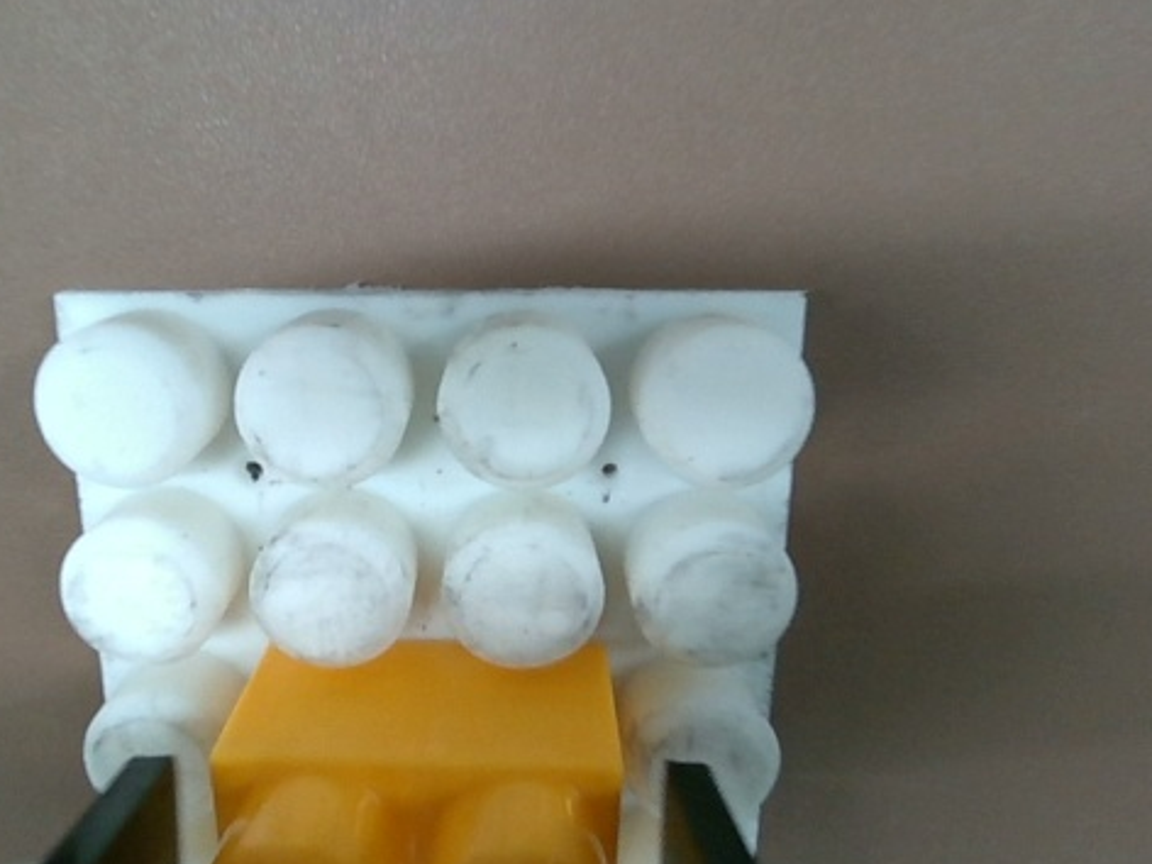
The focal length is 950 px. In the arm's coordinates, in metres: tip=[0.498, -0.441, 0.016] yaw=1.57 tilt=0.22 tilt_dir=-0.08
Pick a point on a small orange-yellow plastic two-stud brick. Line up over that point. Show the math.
Small orange-yellow plastic two-stud brick: pixel (433, 789)
Where the gripper would land: (421, 793)
Gap right in the picture ~ 0.004 m
Gap up in the picture ~ 0.018 m
Picture right, in the arm's axes = (cos(yaw), sin(yaw)) = (cos(1.57), sin(1.57)) = (0.001, 1.000)
Picture up, in the arm's axes = (-sin(yaw), cos(yaw)) = (-1.000, 0.001)
Move = gap right * picture right + gap up * picture up = 0.004 * (0.001, 1.000) + 0.018 * (-1.000, 0.001) = (-0.018, 0.004) m
Target = tip + move = (0.498, -0.441) + (-0.018, 0.004) = (0.480, -0.437) m
Length of the move = sqrt((-0.018)**2 + 0.004**2) = 0.018 m
Already lined up (within 0.02 m)? 0.018 < 0.02, so yes
